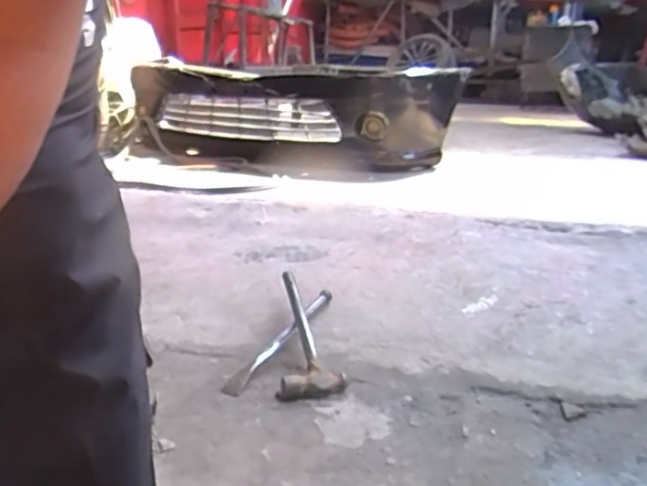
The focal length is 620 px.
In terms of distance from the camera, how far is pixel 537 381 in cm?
113.3

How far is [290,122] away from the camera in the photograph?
2.389m

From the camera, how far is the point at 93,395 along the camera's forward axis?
383 mm

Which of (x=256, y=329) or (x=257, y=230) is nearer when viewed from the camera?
(x=256, y=329)

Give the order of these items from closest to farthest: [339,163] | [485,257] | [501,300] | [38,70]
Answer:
[38,70] < [501,300] < [485,257] < [339,163]

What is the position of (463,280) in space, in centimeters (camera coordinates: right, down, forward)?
(32.5, 8.6, 143.3)

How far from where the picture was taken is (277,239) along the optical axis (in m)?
1.621

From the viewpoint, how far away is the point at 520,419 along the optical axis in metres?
1.037

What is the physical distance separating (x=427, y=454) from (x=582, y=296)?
0.615 metres

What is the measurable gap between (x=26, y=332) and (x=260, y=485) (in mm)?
596

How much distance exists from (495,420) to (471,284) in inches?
17.15

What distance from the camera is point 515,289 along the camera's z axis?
4.530ft

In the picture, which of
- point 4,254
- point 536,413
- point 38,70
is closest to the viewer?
point 38,70

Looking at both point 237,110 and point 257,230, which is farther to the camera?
point 237,110

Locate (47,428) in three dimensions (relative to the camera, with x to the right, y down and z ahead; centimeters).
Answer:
(-17.4, 11.7, 38.9)

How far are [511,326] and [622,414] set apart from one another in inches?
10.98

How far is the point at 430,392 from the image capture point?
111.9 cm

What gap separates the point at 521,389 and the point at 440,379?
0.145m

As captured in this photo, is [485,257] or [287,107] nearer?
[485,257]

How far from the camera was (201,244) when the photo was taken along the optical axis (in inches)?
64.23

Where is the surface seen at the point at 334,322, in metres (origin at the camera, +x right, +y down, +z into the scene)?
(0.025, 0.170, 1.322)

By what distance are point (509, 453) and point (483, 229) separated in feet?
2.480

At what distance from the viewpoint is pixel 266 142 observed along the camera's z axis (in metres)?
2.375
